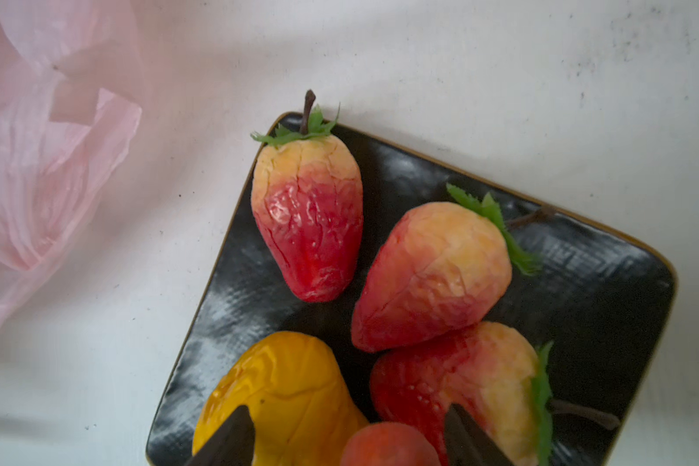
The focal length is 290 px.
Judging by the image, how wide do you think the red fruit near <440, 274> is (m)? 0.043
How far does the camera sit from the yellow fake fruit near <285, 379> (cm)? 10.9
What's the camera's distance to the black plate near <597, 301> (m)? 0.127
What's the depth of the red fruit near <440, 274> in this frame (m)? 0.099
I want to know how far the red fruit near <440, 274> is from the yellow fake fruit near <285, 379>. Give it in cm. 6.7
